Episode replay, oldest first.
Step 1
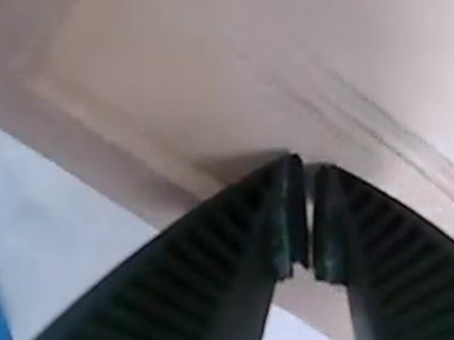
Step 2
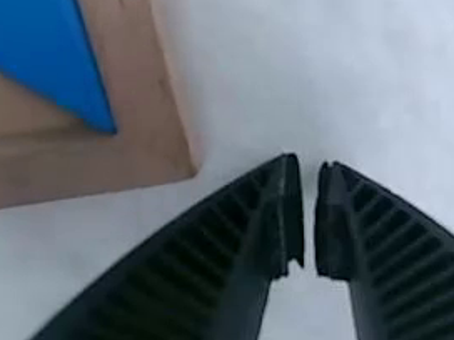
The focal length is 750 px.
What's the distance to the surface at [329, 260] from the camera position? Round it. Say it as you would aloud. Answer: Twelve centimetres.
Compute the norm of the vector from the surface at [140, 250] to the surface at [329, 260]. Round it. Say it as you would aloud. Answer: Three centimetres.
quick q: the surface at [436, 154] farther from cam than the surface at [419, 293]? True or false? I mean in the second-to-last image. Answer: True.
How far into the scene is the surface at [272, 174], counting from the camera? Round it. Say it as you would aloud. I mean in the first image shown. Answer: Twelve centimetres.
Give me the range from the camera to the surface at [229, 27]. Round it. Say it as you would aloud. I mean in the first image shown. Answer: Twelve centimetres.
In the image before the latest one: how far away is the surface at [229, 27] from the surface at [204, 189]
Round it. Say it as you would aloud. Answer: Three centimetres.
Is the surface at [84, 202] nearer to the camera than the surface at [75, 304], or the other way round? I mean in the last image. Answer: The surface at [75, 304].
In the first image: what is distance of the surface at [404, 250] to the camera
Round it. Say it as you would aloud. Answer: Eleven centimetres.
